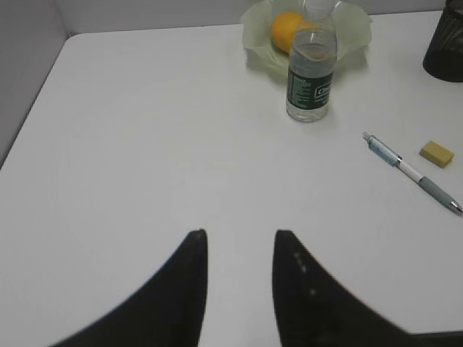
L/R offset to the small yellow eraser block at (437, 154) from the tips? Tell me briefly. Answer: Just about 24.8 centimetres right.
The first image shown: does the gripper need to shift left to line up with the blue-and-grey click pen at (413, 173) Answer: no
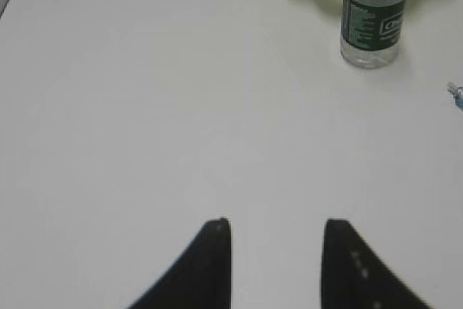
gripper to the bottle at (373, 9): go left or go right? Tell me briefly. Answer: The answer is right.
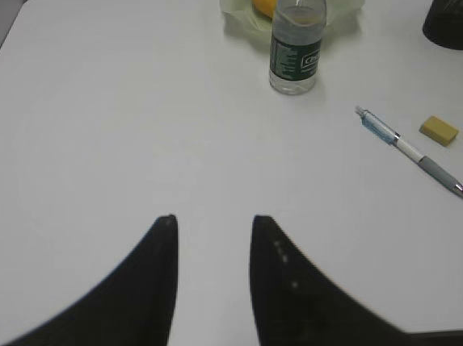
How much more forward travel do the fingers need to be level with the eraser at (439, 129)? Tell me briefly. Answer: The eraser at (439, 129): 31.3 centimetres.
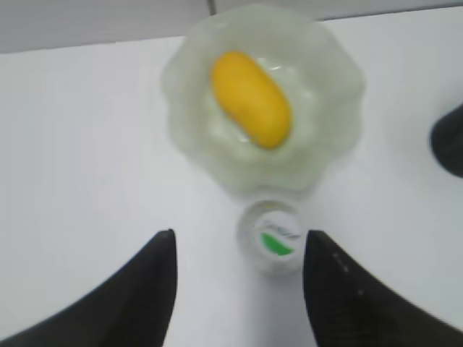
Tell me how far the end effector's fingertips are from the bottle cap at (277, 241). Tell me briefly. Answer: 27.8 centimetres away.
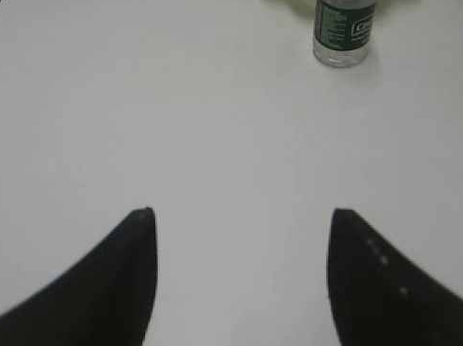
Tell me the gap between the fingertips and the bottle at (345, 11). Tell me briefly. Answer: About 36.8 centimetres.
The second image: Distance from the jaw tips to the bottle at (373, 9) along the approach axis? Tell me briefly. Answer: It's 35.3 centimetres.
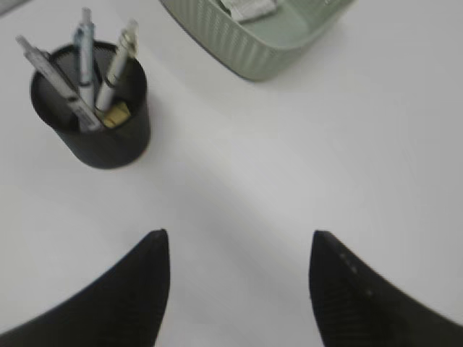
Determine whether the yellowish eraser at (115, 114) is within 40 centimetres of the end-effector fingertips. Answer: yes
